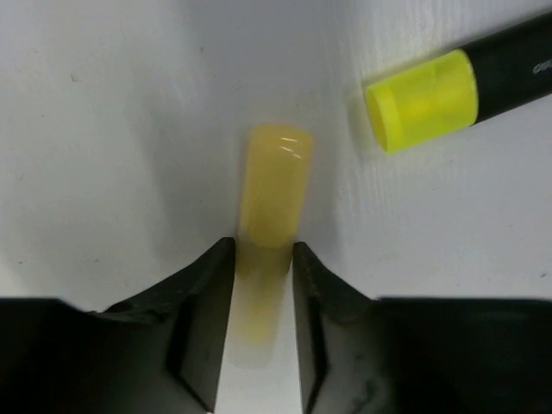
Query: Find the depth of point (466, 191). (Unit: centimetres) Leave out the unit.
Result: 14.4
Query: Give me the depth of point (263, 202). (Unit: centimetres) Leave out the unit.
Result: 13.6
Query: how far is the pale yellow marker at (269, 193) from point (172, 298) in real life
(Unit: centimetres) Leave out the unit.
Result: 6.4
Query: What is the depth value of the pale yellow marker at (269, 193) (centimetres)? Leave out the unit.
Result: 13.4
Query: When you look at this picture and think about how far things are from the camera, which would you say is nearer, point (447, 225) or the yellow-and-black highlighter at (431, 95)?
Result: yellow-and-black highlighter at (431, 95)
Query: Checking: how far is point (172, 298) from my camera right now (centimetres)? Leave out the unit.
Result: 8.1
